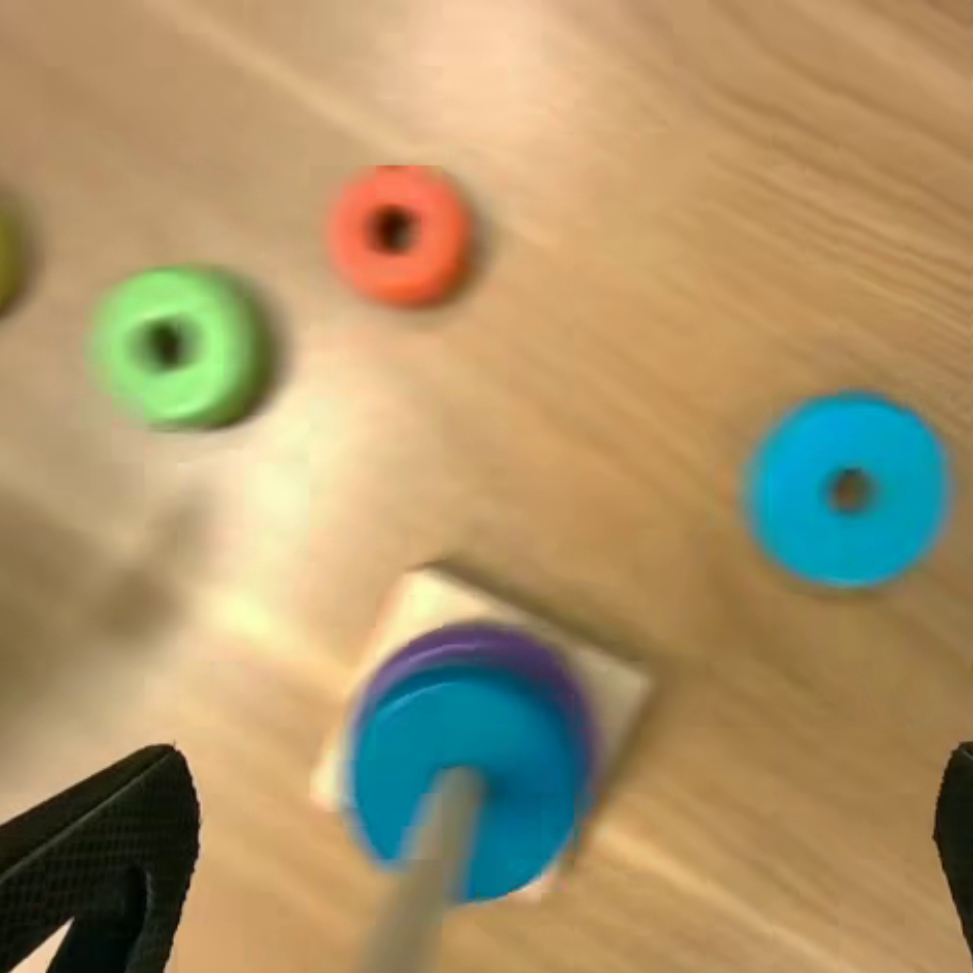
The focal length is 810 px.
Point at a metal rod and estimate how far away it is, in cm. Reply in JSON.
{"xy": [405, 934], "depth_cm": 15.2}
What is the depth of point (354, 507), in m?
0.272
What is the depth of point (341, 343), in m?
0.269
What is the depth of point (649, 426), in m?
0.268
